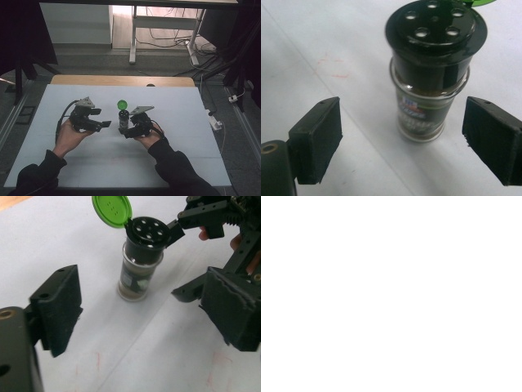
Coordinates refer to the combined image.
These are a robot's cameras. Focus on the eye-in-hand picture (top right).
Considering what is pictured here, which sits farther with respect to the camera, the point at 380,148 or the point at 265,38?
the point at 265,38

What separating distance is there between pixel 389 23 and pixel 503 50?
6.83 inches

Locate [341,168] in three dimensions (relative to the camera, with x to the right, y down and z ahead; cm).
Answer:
(-4.1, 5.9, 14.6)

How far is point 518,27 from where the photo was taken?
0.21 m

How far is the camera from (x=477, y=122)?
3.42 inches

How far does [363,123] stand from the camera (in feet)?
0.54

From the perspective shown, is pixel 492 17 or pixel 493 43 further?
pixel 492 17

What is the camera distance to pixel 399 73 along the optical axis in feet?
0.29

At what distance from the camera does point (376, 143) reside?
0.15m

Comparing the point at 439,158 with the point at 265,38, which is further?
the point at 265,38

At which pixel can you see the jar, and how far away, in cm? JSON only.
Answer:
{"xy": [430, 82], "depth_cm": 8.0}

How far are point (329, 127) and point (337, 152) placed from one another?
0.09 metres

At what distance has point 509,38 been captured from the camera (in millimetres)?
206

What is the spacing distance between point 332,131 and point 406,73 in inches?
1.72

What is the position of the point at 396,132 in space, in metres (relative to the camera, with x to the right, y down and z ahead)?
(0.005, 0.031, 0.159)

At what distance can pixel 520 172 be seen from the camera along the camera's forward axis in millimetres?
70

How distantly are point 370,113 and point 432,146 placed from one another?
6.4 cm

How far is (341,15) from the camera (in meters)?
0.26
